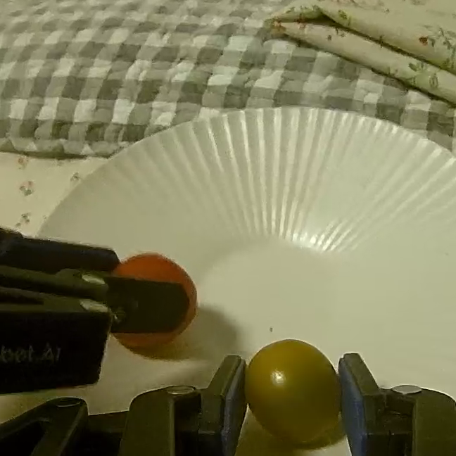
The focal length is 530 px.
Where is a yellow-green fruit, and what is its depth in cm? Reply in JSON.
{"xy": [290, 378], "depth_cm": 12.9}
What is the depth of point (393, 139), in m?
0.260
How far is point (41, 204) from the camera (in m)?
0.294
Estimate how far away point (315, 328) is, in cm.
21.9
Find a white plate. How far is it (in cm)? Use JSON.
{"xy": [341, 232], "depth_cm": 25.2}
